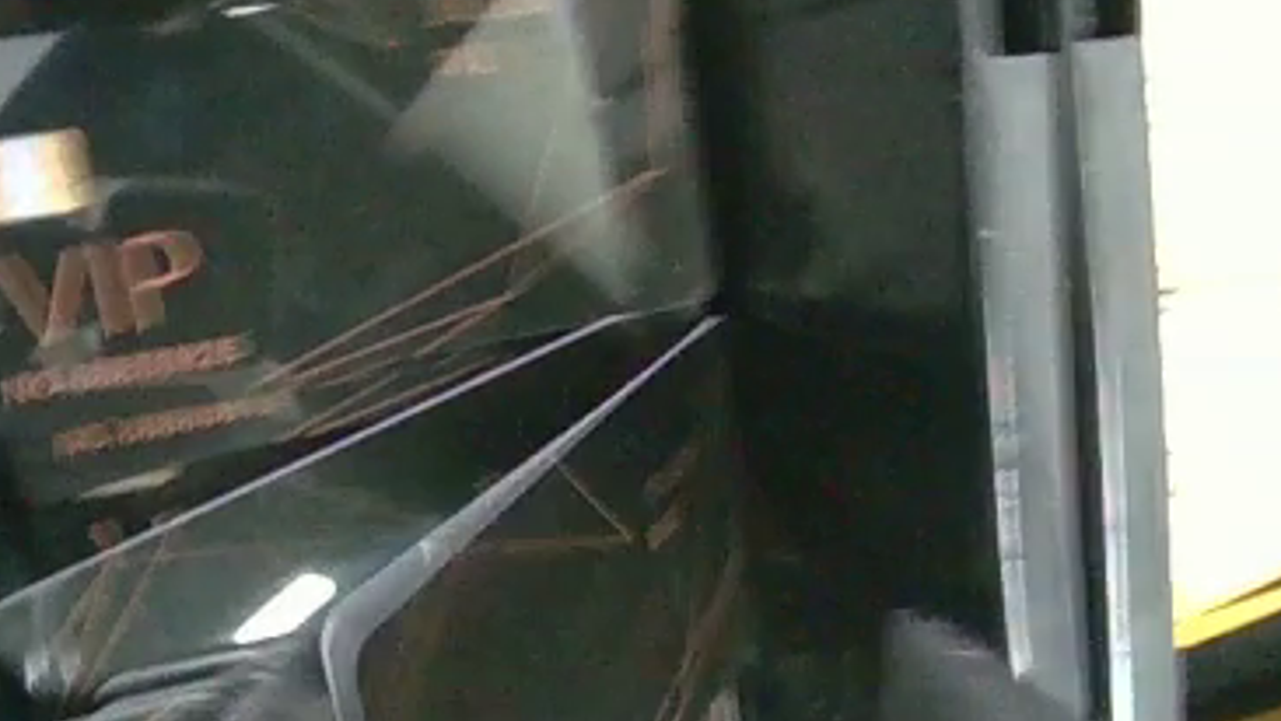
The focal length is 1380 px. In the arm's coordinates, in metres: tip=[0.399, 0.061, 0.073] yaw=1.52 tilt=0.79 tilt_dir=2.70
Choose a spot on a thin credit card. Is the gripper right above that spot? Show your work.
Thin credit card: at (603, 645)
Spot straight below the gripper: (574, 594)
Error right in the picture ≈ 0.005 m
Error up in the picture ≈ -0.009 m
Picture right, in the arm's axes = (cos(yaw), sin(yaw)) = (cos(1.52), sin(1.52)) = (0.051, 0.999)
Picture up, in the arm's axes = (-sin(yaw), cos(yaw)) = (-0.999, 0.051)
Move = error right * picture right + error up * picture up = 0.005 * (0.051, 0.999) + (-0.009) * (-0.999, 0.051) = (0.009, 0.005) m
Goal = tip + move = (0.399, 0.061) + (0.009, 0.005) = (0.408, 0.066) m
Length of the move = sqrt(0.009^2 + 0.005^2) = 0.010 m
Lined up (within 0.02 m)? 0.010 < 0.02, so yes
